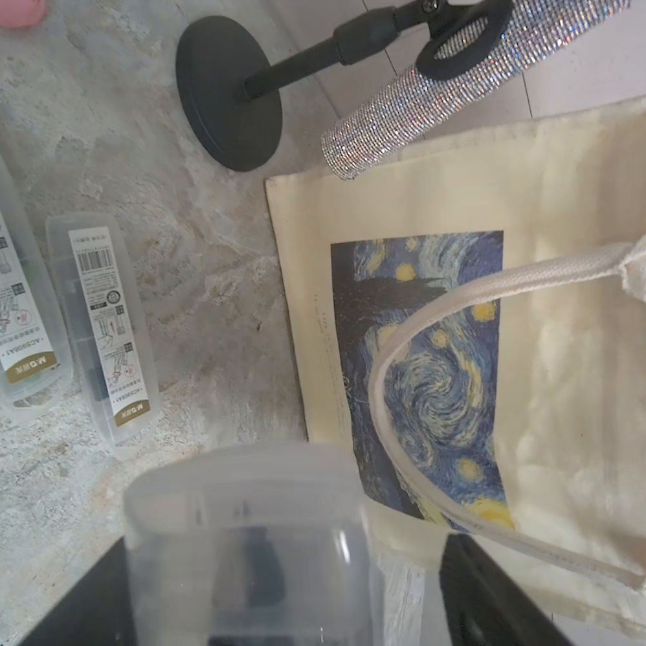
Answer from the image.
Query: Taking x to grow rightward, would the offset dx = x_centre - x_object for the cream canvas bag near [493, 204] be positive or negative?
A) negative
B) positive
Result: A)
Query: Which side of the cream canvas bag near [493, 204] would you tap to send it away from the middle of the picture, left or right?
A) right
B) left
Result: B)
